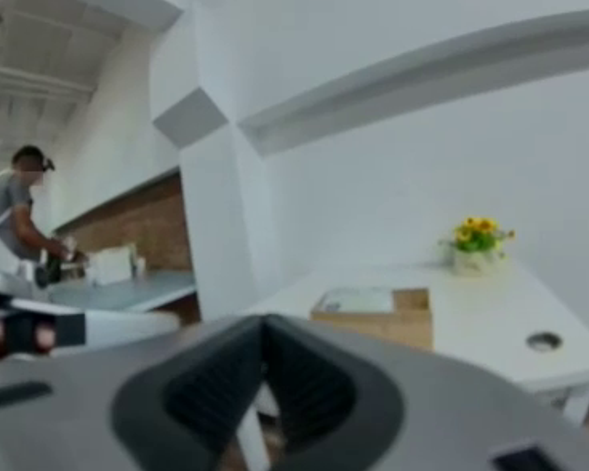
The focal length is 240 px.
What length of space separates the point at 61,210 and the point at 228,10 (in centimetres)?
404.8

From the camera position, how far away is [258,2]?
80.0 cm

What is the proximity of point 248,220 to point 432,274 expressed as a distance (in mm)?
708

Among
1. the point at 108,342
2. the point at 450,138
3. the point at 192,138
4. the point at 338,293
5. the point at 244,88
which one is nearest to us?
the point at 108,342

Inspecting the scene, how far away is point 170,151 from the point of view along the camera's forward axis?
4.149 ft

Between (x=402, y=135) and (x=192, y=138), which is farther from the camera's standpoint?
(x=192, y=138)

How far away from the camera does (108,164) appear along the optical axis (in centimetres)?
173.1

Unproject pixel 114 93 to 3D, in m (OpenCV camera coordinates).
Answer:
(-1.642, -1.274, 1.606)

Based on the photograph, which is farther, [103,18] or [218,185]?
[103,18]

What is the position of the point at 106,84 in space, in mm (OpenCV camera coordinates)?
(-1885, -1495, 1696)

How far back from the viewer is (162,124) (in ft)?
3.234

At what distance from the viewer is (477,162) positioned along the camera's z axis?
716 mm

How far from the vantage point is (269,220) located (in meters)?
1.104

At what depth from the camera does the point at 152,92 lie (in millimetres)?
961

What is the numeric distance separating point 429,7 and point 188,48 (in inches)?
38.66

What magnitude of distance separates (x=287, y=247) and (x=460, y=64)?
101.2cm

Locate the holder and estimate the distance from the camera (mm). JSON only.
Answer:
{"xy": [376, 319], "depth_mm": 429}

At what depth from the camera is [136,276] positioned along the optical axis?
56.26 inches
